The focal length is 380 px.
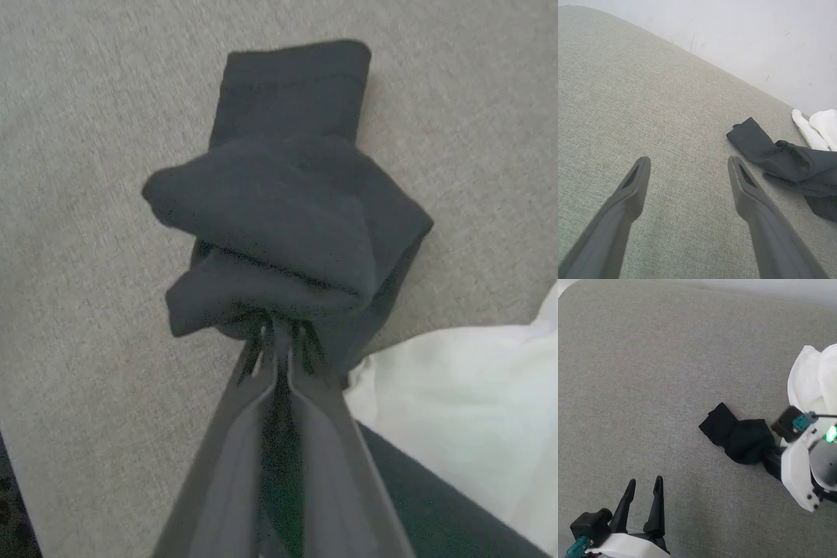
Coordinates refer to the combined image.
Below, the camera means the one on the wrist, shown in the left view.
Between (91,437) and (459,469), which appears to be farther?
(91,437)

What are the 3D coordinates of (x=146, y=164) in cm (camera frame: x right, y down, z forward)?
(-6.0, -5.2, 17.3)

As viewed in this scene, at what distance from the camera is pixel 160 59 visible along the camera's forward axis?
0.182 metres

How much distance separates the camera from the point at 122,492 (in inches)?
6.20

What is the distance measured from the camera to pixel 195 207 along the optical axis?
0.103m

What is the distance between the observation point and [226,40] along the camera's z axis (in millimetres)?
181

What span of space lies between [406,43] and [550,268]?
0.122 metres

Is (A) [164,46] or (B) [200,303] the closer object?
(B) [200,303]

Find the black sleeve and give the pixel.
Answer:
(286,226)

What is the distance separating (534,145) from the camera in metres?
0.164

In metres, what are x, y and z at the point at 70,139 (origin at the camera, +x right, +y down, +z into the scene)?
(-0.100, -0.067, 0.182)

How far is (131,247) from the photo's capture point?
0.169 metres

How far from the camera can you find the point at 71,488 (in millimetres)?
163

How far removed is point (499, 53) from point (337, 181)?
0.373ft

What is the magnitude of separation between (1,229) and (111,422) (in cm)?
11.0

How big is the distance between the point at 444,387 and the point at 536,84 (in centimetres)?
14.4

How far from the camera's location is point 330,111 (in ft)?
0.513

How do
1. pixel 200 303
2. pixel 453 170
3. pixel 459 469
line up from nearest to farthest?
pixel 200 303 → pixel 459 469 → pixel 453 170
